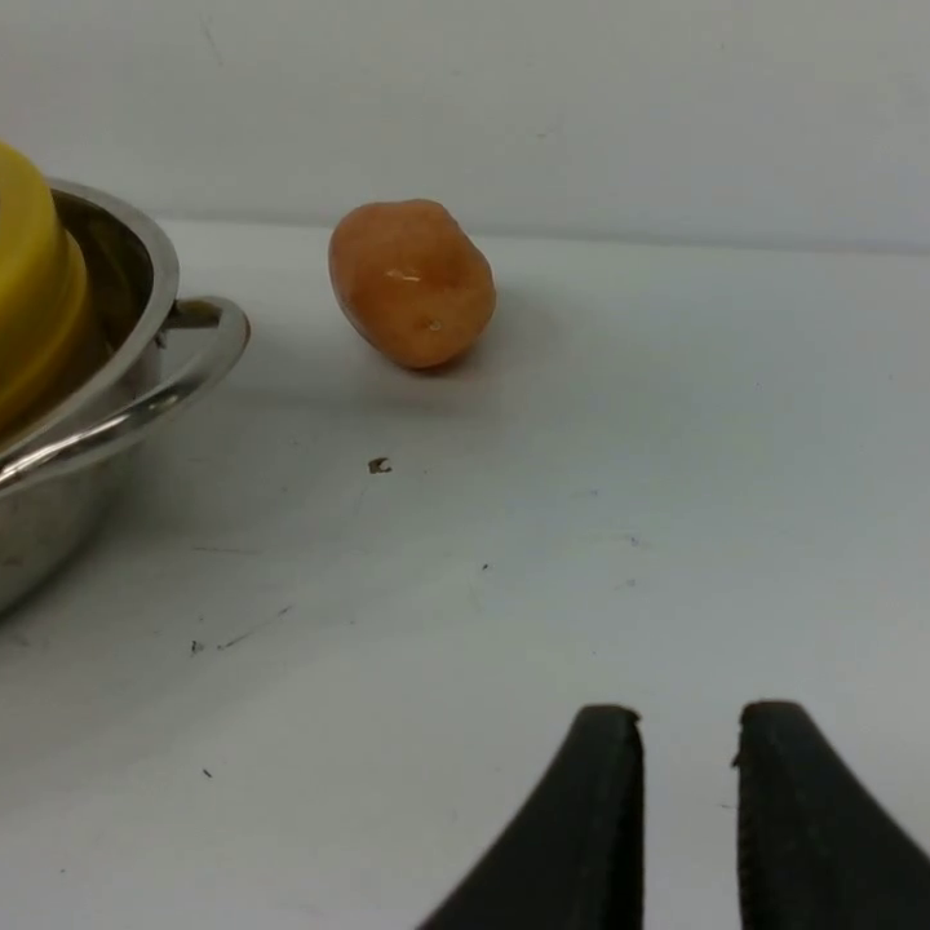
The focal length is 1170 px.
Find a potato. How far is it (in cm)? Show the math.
Pixel: (413, 286)
Endpoints: (354, 210), (466, 350)
Span in the image = sqrt((466 - 354)**2 + (350 - 210)**2) = 179 px
Physical span ~ 6.2 cm
Distance = focal length * physical span / span in the image = 1170 * 6.2 / 179 = 40.5 cm
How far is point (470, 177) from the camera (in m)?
0.516
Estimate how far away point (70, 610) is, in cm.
33.8
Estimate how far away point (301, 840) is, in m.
0.279
